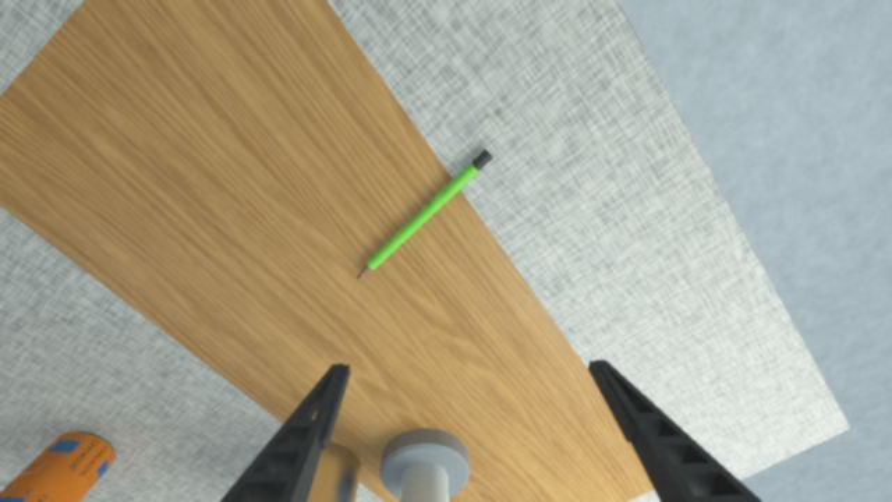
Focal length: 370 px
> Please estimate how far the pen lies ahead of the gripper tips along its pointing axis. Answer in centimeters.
15.4
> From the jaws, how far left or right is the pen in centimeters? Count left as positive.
+1.8
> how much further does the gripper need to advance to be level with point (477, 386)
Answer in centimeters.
16.6
